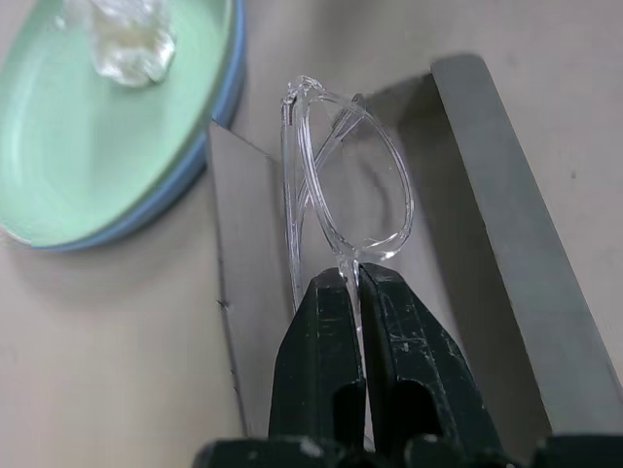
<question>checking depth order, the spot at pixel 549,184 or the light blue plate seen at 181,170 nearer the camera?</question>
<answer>The spot at pixel 549,184 sits closer.</answer>
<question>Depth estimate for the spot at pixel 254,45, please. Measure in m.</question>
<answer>It's about 0.20 metres away.</answer>
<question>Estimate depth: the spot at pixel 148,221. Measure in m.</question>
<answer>The spot at pixel 148,221 sits about 0.20 metres away.</answer>
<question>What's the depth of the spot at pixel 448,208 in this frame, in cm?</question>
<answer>It's about 14 centimetres away.</answer>
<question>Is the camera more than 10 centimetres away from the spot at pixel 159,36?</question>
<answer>yes</answer>
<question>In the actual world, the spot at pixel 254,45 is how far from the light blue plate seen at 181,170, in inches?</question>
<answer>They're about 3 inches apart.</answer>
